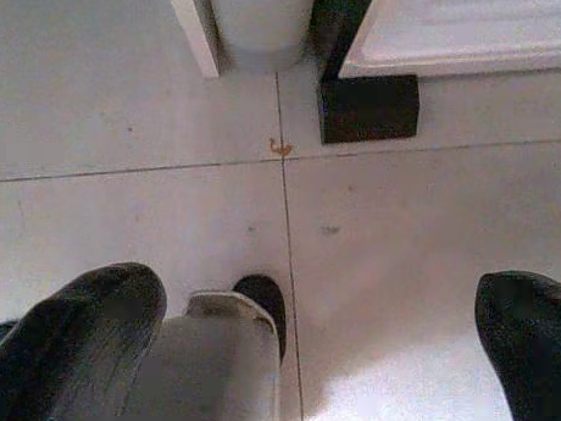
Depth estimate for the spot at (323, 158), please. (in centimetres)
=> about 61.4 centimetres
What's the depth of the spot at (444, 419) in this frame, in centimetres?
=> about 60.1 centimetres
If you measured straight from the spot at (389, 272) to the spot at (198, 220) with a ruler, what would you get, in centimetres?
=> about 24.6 centimetres
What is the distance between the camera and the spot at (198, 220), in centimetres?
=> about 60.5 centimetres
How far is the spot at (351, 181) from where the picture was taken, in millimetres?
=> about 615 millimetres
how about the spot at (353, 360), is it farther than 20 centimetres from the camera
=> yes
